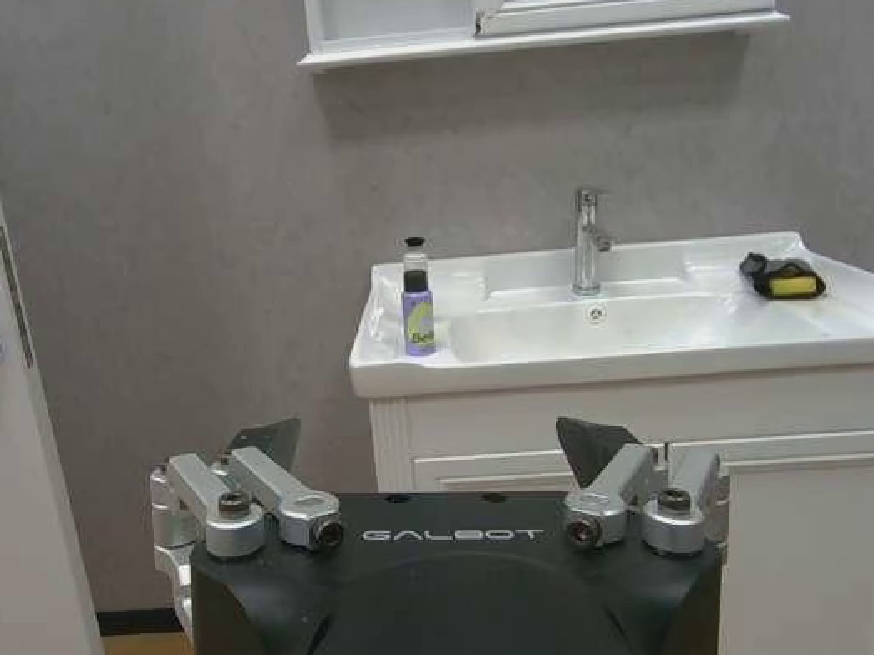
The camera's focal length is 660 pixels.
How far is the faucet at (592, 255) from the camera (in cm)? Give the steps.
Physical span ≈ 18.9 cm
Endpoints: (591, 295), (595, 190)
Span in pixels = √((595 − 591)² + (295 − 190)²) = 105 px
Depth = focal length × physical span / span in pixels = 660 × 18.9 / 105 = 118.8 cm
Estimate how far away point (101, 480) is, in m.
1.394
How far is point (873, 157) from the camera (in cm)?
118.5
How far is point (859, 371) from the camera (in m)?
0.799
